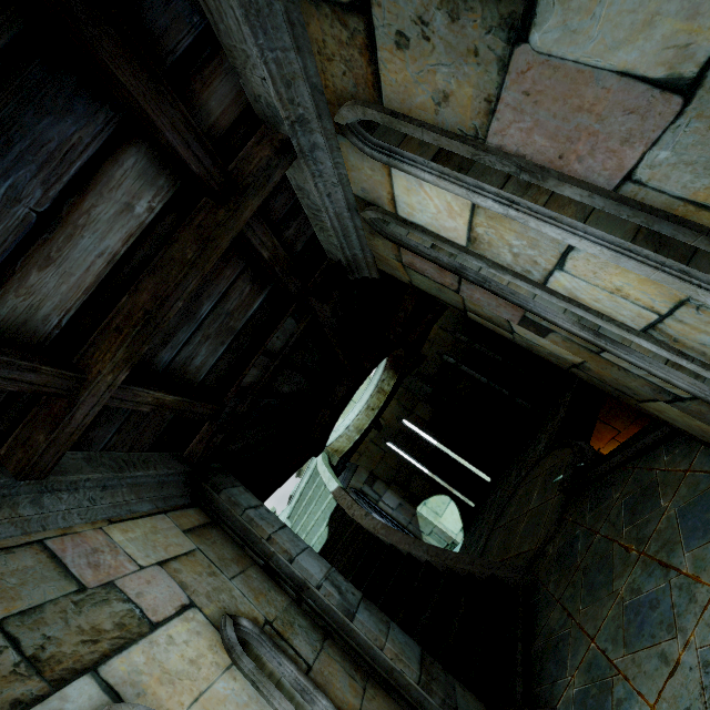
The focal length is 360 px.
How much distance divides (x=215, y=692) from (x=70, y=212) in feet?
9.19

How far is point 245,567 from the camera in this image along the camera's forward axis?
323cm

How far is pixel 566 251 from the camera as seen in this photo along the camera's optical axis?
6.92ft

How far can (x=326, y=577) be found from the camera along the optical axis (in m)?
3.57

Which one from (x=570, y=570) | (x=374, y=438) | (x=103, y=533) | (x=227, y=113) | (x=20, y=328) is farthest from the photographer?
(x=374, y=438)

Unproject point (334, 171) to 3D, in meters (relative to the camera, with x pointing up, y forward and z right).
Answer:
(1.46, 2.83, -0.16)

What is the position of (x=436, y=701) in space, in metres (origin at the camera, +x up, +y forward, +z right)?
(-2.92, 2.99, 0.69)

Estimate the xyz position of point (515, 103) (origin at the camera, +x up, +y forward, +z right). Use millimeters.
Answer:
(1091, 1542, 696)

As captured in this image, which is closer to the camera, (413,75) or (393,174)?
(413,75)

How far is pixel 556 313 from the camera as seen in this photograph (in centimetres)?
273

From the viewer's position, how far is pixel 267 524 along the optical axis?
3.79m

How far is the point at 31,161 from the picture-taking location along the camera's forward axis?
5.61ft

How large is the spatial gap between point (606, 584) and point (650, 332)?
9.60ft

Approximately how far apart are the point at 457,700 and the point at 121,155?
4.80m

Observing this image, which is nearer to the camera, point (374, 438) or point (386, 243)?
point (386, 243)

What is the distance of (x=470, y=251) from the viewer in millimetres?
2699

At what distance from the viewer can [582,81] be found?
4.33 ft

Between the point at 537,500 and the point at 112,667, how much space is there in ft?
23.1

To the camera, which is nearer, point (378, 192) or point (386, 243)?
point (378, 192)

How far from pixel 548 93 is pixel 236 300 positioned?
9.29ft

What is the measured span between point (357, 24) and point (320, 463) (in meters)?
8.23

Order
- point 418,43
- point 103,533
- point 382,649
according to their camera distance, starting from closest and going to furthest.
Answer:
point 418,43
point 103,533
point 382,649

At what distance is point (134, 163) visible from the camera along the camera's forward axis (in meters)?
2.08
